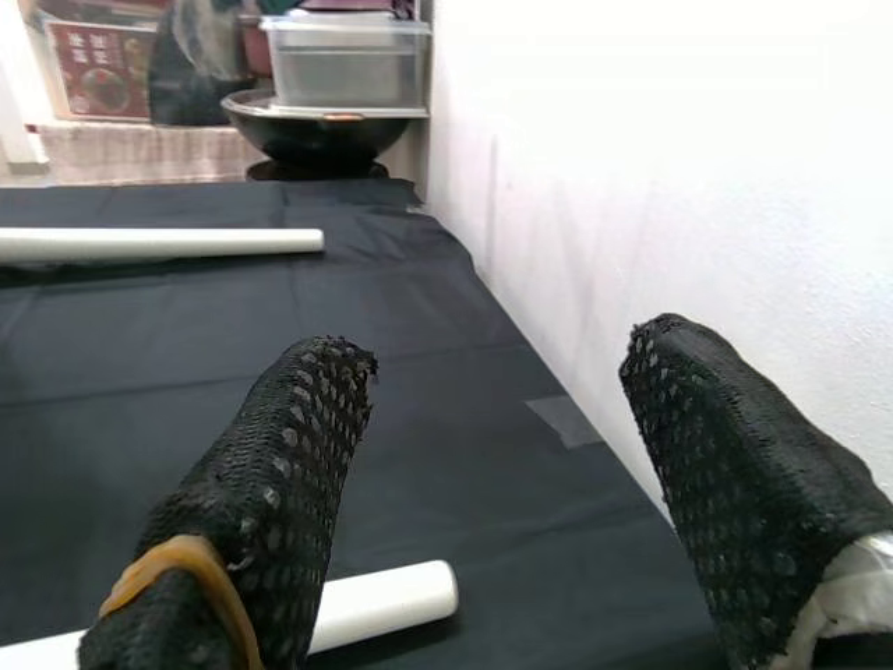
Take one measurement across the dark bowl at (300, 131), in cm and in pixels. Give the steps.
Real span ~ 28.9 cm
Edge pixels: (229, 117), (386, 148)
Span in the image = sqrt((386 - 229)**2 + (148 - 117)**2) = 160 px
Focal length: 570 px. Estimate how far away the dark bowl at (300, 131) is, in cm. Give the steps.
Distance from the camera = focal length * real span / span in the image = 570 * 28.9 / 160 = 103.0 cm
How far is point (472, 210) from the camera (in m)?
0.77
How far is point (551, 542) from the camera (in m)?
0.33
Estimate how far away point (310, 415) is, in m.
0.08
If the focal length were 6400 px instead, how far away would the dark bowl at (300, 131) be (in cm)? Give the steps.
Distance from the camera = focal length * real span / span in the image = 6400 * 28.9 / 160 = 1156.0 cm
